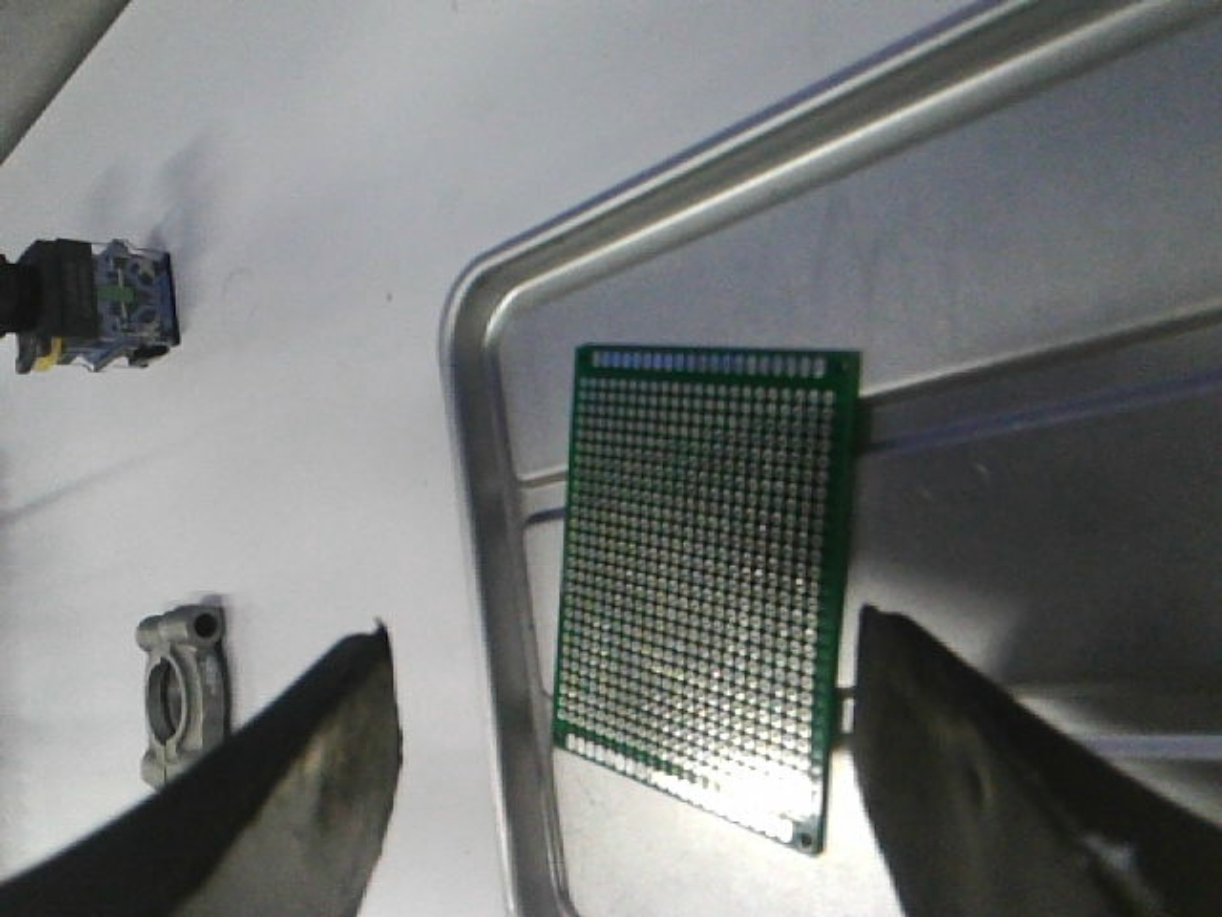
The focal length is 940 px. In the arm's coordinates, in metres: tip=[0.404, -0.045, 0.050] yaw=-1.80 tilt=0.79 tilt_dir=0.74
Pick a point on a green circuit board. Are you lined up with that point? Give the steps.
Green circuit board: at (711, 457)
Going straight down, the gripper lands at: (805, 645)
Gap right in the picture ≈ -0.016 m
Gap up in the picture ≈ 0.030 m
Picture right, in the arm's axes = (cos(yaw), sin(yaw)) = (cos(-1.80), sin(-1.80)) = (-0.227, -0.974)
Picture up, in the arm's axes = (-sin(yaw), cos(yaw)) = (0.974, -0.227)
Move = gap right * picture right + gap up * picture up = -0.016 * (-0.227, -0.974) + 0.030 * (0.974, -0.227) = (0.033, 0.009) m
New position = tip + move = (0.404, -0.045) + (0.033, 0.009) = (0.437, -0.036) m
Distance to move = sqrt(0.033^2 + 0.009^2) = 0.034 m
Lined up (within 0.02 m)? 0.034 >= 0.02, so no
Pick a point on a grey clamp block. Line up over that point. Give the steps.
Grey clamp block: at (184, 667)
Going straight down, the gripper lands at: (805, 645)
Gap right in the picture ≈ -0.205 m
Gap up in the picture ≈ -0.024 m
Picture right, in the arm's axes = (cos(yaw), sin(yaw)) = (cos(-1.80), sin(-1.80)) = (-0.227, -0.974)
Picture up, in the arm's axes = (-sin(yaw), cos(yaw)) = (0.974, -0.227)
Move = gap right * picture right + gap up * picture up = -0.205 * (-0.227, -0.974) + (-0.024) * (0.974, -0.227) = (0.023, 0.205) m
New position = tip + move = (0.404, -0.045) + (0.023, 0.205) = (0.427, 0.160) m
Distance to move = sqrt(0.023^2 + 0.205^2) = 0.206 m
Lined up already (within 0.02 m)? 0.206 >= 0.02, so no
